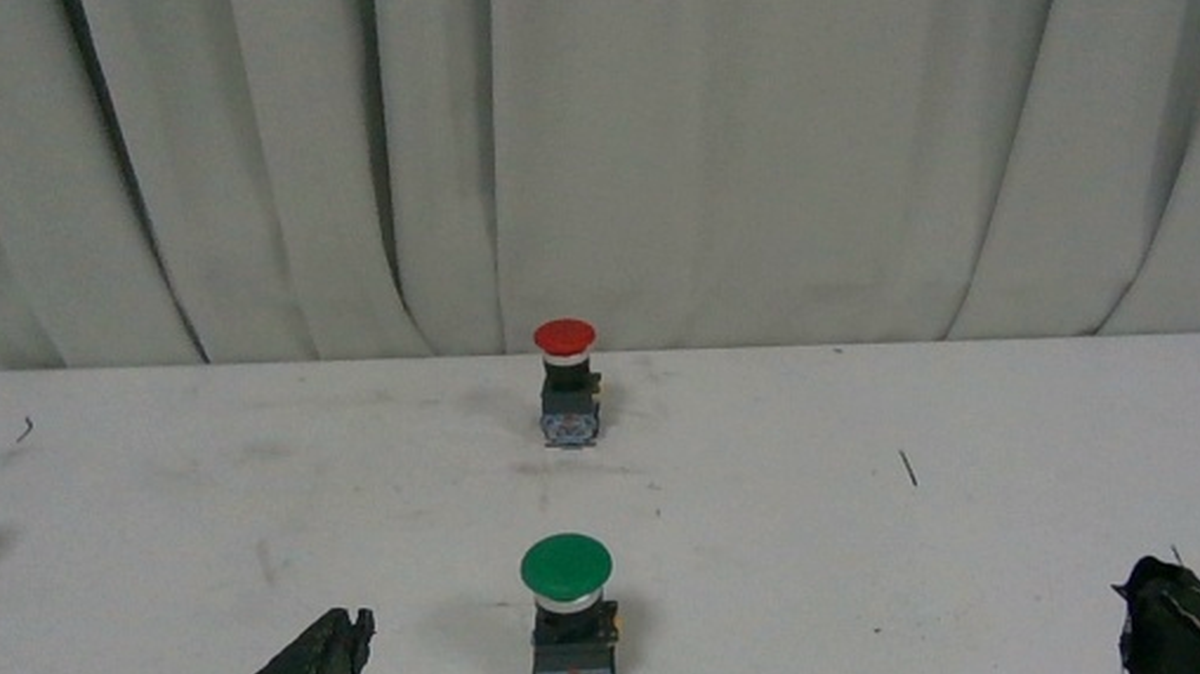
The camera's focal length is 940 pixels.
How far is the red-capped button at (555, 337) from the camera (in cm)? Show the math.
True size ~ 3.7 cm
Edges: (533, 337), (595, 337)
Size in pixels = 595 - 533 = 62 px
Distance from the camera = focal length * true size / size in pixels = 940 * 3.7 / 62 = 56.1 cm
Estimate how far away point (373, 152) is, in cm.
61.2
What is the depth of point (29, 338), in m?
0.705
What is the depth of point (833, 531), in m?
0.526
